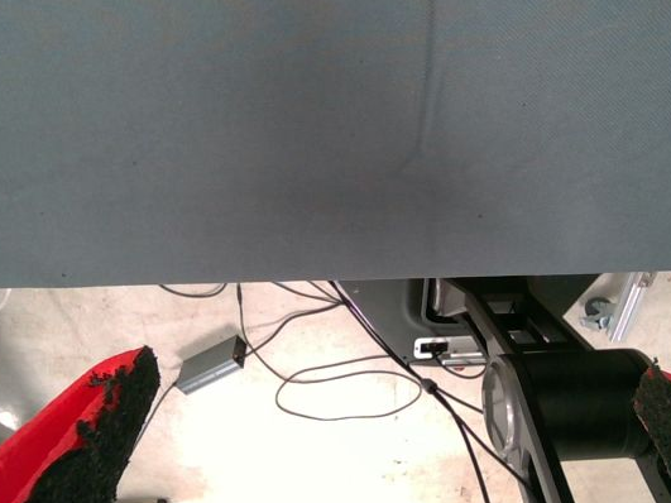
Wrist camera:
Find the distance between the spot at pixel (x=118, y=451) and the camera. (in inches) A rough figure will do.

Looks like 3 inches.

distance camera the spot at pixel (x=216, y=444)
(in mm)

1592 millimeters.

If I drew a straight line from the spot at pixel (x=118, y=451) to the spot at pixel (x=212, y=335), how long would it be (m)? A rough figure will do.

Approximately 1.35 meters.

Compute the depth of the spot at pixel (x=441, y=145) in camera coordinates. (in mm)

Around 216 millimeters.

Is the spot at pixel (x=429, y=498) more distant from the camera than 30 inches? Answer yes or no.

yes

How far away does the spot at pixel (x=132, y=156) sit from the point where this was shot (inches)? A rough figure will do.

I'd estimate 8 inches.

